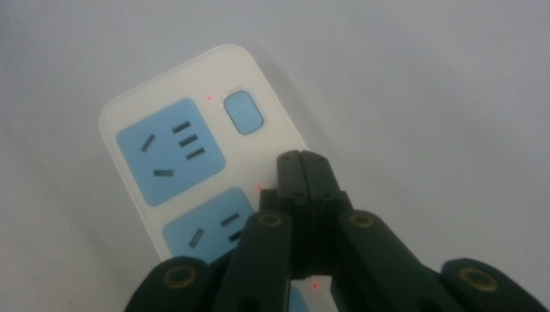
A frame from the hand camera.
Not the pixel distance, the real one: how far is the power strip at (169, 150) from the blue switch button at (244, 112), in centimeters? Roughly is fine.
The distance is about 3 cm.
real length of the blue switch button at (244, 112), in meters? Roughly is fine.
close to 0.02 m
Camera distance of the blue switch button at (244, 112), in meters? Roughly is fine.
About 0.12 m.
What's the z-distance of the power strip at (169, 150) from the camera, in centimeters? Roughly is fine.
Maybe 11 cm.
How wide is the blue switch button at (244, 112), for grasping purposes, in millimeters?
Maybe 12 mm.
